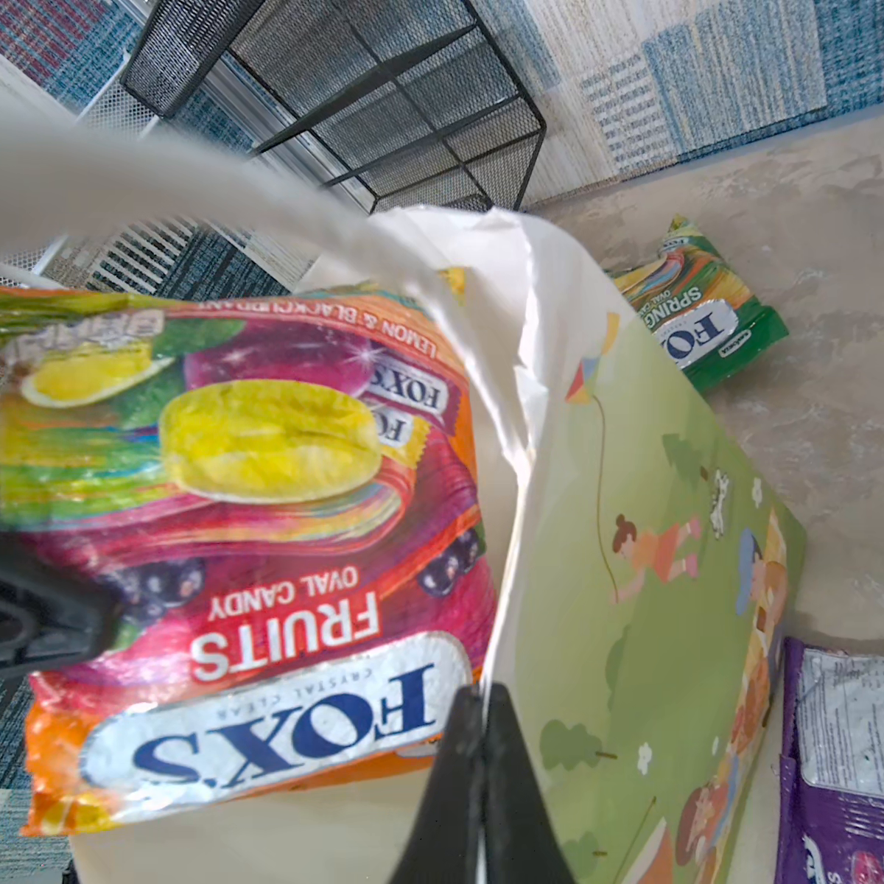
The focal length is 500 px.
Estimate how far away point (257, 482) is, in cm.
11.8
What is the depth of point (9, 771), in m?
0.578
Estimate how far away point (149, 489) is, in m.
0.114
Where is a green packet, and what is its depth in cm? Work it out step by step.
Pixel: (706, 317)
Endpoints: (659, 258), (747, 363)
Size in pixels = √((747 - 659)² + (363 - 258)²) = 137 px
Actual size ≈ 10.2 cm
Depth = focal length × actual size / size in pixels = 500 × 10.2 / 137 = 37.2 cm
